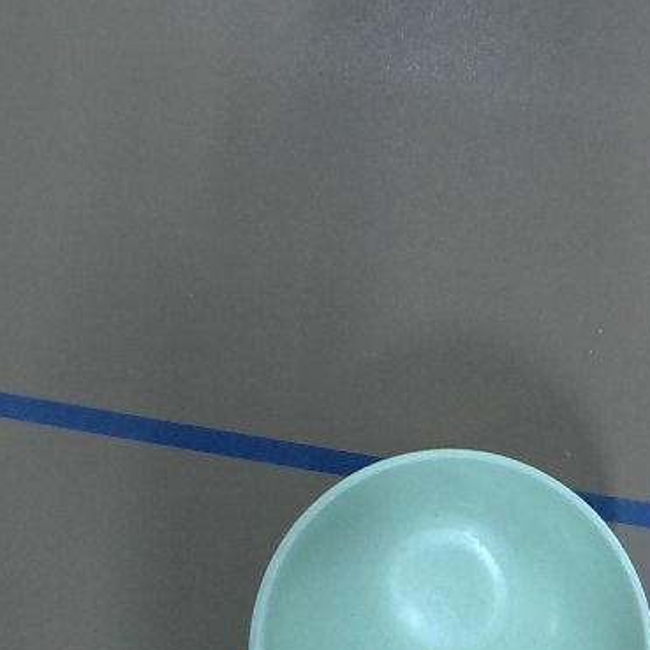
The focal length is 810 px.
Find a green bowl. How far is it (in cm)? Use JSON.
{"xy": [453, 561], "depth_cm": 32.2}
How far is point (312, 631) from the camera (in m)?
0.301
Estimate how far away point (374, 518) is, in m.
0.307
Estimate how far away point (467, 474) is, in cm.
28.8
